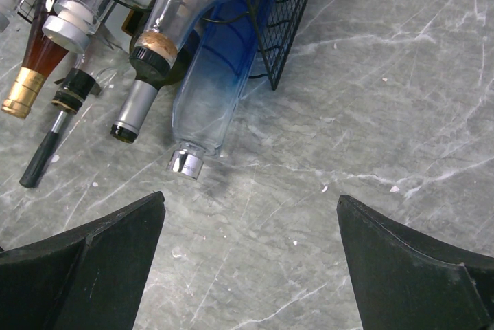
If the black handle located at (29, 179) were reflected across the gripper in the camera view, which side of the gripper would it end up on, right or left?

right

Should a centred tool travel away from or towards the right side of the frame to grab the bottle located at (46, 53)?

away from

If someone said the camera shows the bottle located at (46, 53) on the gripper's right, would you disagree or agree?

disagree

